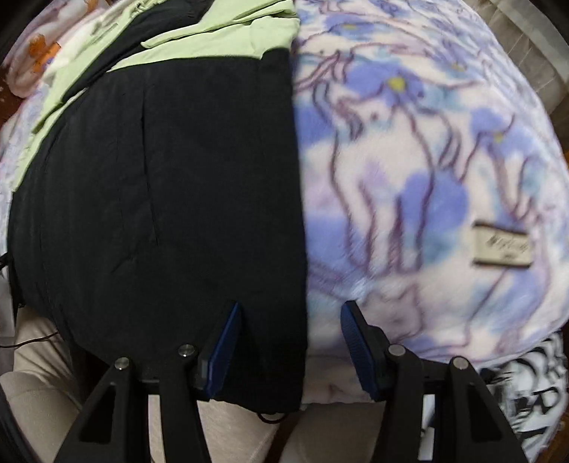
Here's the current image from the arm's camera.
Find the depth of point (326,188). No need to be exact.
I'd estimate 11 centimeters.
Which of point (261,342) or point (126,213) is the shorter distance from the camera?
Closer: point (261,342)
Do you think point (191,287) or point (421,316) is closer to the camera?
Looks like point (421,316).
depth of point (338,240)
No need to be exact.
About 11 centimeters from the camera.
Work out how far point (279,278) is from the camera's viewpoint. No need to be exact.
Depth: 11 centimeters.
